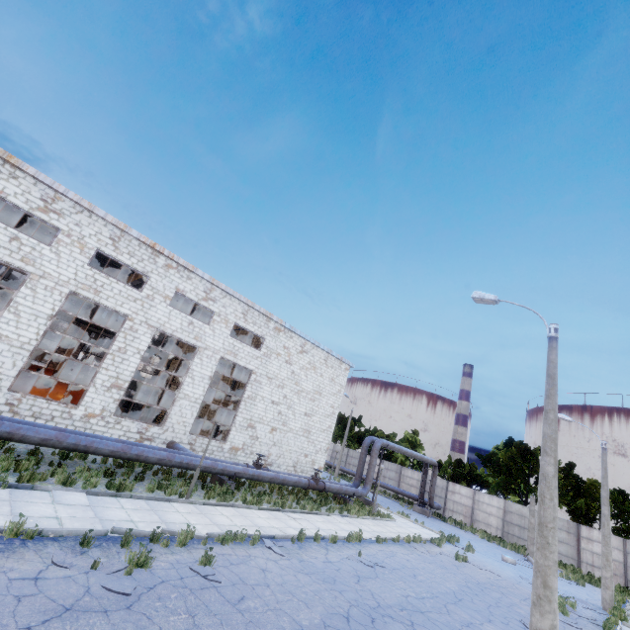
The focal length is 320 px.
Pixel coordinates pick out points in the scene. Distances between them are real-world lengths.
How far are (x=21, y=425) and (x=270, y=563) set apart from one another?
986 centimetres

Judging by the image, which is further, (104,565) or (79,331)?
(79,331)

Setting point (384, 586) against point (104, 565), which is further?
point (384, 586)

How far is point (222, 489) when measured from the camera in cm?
1581

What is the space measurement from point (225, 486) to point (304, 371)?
1194cm

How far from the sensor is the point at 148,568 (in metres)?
7.50

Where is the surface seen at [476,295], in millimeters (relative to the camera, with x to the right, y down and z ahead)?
(5766, -690, 11349)

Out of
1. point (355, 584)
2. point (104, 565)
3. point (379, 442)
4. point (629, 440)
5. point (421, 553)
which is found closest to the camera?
point (104, 565)

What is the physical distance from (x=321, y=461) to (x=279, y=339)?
11.7m

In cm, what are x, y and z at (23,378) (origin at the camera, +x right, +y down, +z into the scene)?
(-1540, 337, 1665)

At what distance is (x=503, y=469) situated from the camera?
3464cm

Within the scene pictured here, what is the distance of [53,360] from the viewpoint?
2929 centimetres

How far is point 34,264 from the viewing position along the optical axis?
1482cm

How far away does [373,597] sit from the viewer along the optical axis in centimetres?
978

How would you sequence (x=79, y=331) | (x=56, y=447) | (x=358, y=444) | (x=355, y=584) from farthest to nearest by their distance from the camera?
(x=358, y=444), (x=79, y=331), (x=56, y=447), (x=355, y=584)

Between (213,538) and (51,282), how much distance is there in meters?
13.8

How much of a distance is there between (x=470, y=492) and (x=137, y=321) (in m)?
36.9

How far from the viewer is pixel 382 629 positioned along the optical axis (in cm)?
814

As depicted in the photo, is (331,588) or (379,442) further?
(379,442)

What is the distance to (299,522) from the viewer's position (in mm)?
15099

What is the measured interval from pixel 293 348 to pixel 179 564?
18183mm

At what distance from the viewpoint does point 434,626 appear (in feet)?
30.2

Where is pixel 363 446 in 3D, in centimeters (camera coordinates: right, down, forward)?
(407, 1114, 2670)
